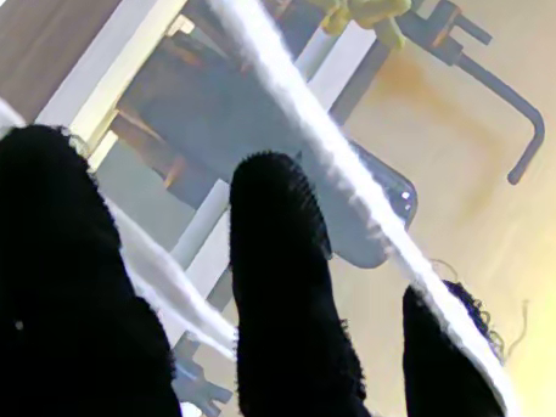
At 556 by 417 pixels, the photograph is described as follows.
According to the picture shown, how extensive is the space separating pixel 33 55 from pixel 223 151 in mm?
174

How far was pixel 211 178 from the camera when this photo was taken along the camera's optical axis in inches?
21.10

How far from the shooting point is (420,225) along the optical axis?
571mm

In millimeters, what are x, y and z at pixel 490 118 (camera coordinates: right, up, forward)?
(182, 77, 575)

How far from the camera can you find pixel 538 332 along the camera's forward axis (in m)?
0.589

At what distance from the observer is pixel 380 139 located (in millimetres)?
562

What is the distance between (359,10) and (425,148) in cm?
12.8

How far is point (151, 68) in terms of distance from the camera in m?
0.524

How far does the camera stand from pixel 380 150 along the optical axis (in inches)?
22.14

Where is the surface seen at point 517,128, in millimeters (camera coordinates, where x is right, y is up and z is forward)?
(206, 69, 578)

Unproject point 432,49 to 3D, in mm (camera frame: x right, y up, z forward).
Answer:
(130, 134, 564)

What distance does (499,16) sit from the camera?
571mm

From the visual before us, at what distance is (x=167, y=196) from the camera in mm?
528

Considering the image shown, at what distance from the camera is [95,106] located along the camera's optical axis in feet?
1.662

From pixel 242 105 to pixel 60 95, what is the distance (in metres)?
0.141
